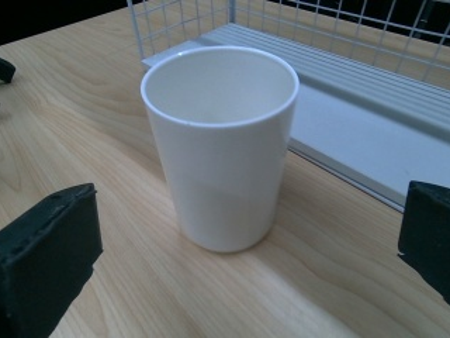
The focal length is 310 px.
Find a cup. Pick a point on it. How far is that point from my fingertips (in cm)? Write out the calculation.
Where the fingertips would meet: pixel (245, 186), depth ≈ 11.2 cm
Cup: pixel (218, 90), depth ≈ 18.4 cm
Ahead = object depth - fingertip depth = 18.4 - 11.2 = 7.2 cm
Right of the fingertips ≈ -1.1 cm
Down from the fingertips ≈ -5.3 cm
Distance = sqrt(ahead^2 + right^2 + down^2) = sqrt(7.2^2 + (-1.1)^2 + (-5.3)^2) = 9.0 cm
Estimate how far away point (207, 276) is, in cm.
18.1
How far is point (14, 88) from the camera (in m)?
0.353
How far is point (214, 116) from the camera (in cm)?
19.3
